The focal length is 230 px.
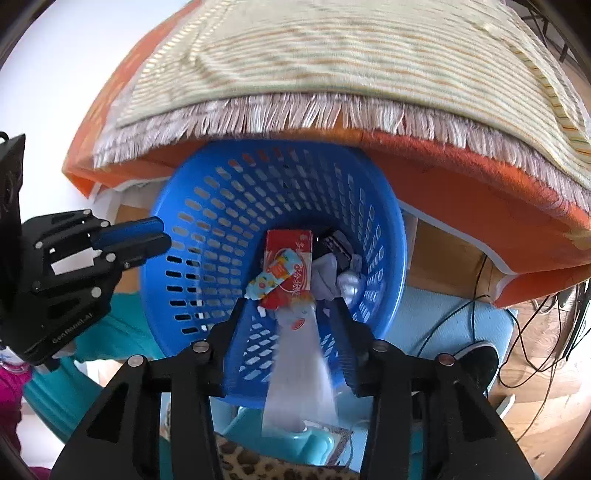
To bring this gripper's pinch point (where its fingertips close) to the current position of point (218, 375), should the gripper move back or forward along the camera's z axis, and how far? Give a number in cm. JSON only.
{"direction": "back", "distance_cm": 6.7}

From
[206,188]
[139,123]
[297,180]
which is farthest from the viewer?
[297,180]

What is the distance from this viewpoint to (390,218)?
5.43 inches

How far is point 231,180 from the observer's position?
0.26 m

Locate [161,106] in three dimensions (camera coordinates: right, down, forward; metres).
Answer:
(-0.121, -0.130, 0.158)

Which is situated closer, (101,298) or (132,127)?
(101,298)

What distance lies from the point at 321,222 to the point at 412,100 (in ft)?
0.97

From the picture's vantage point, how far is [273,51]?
0.13m

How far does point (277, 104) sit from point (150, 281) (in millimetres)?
208

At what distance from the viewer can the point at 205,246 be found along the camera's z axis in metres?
0.29

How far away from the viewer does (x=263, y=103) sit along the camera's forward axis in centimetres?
12.2

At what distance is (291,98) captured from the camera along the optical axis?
0.12 meters

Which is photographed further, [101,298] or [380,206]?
[380,206]

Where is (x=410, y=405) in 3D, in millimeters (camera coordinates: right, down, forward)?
(34, 45, 46)

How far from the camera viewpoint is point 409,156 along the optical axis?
0.337ft

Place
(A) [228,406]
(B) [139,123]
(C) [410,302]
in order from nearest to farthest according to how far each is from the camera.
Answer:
(B) [139,123] → (C) [410,302] → (A) [228,406]

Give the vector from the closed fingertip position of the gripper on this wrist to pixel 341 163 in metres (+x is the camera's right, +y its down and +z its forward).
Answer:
(0.042, -0.105, 0.051)

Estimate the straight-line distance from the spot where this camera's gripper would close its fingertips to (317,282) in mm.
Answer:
229

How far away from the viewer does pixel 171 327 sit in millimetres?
200

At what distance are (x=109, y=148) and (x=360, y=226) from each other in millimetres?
339

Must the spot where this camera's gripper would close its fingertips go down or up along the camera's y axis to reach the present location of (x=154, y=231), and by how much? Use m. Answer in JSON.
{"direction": "up", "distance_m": 0.047}

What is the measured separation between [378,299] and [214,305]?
8.69 inches

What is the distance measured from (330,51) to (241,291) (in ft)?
1.13

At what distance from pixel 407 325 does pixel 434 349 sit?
0.240 feet

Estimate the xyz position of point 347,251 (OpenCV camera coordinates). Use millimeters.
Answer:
(93, 10, 369)

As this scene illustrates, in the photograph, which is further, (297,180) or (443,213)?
(297,180)

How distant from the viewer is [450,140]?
0.284 ft
